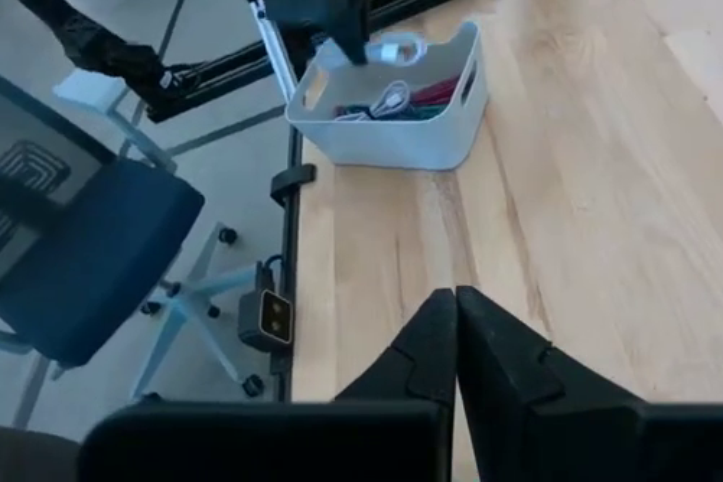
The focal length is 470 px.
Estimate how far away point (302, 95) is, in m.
0.523
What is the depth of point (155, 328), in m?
1.671
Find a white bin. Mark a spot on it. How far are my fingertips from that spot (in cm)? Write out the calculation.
Where the fingertips would meet: at (451, 304), depth: about 10.9 cm
White bin: at (424, 145), depth: about 45.4 cm
Ahead = object depth - fingertip depth = 45.4 - 10.9 = 34.5 cm
Right of the fingertips: about 0.8 cm
Down from the fingertips: about -9.7 cm
Distance = sqrt(ahead^2 + right^2 + down^2) = sqrt(34.5^2 + 0.8^2 + (-9.7)^2) = 35.8 cm
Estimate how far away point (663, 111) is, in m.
0.425
